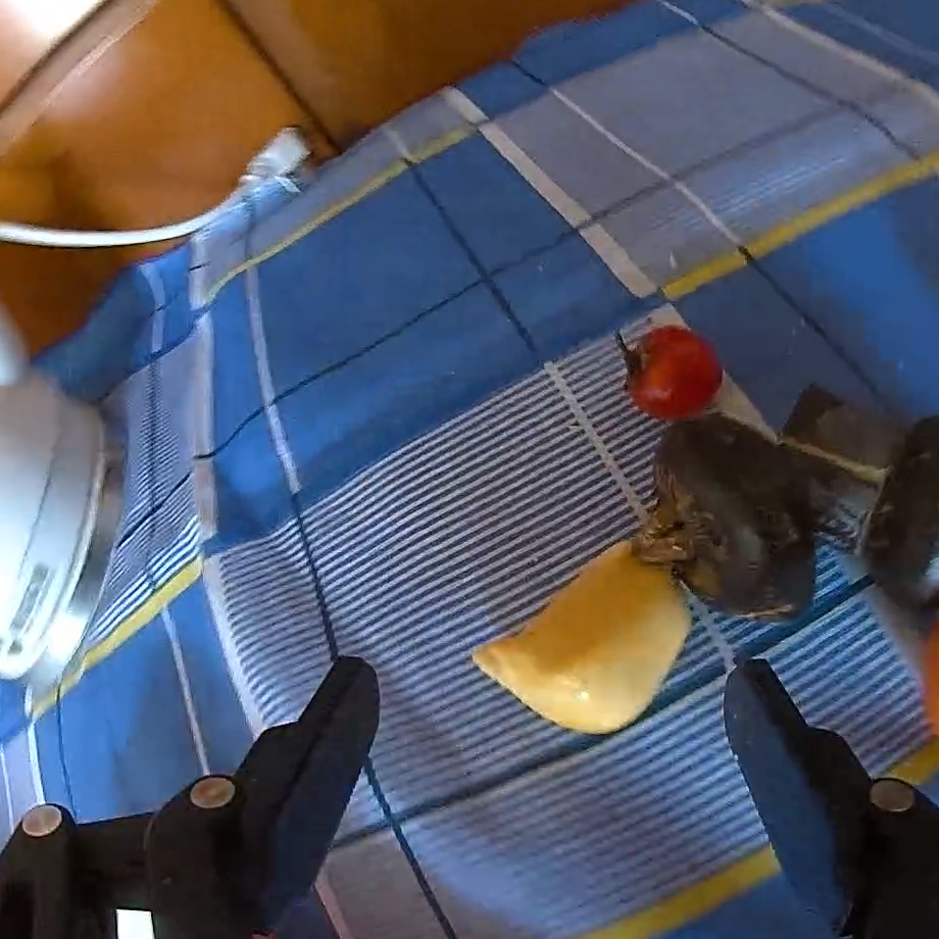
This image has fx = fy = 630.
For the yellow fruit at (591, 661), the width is 42 millimeters.
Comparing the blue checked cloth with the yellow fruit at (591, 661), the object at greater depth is the blue checked cloth.
